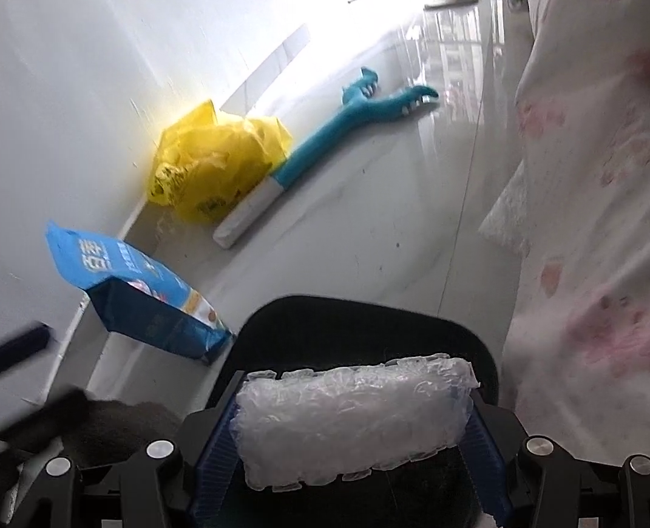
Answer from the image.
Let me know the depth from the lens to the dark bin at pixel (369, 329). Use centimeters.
30.6
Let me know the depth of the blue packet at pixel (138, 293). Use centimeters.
48.6
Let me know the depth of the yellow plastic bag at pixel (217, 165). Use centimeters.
75.4
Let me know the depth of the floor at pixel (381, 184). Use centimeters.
75.6
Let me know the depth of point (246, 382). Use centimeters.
10.3
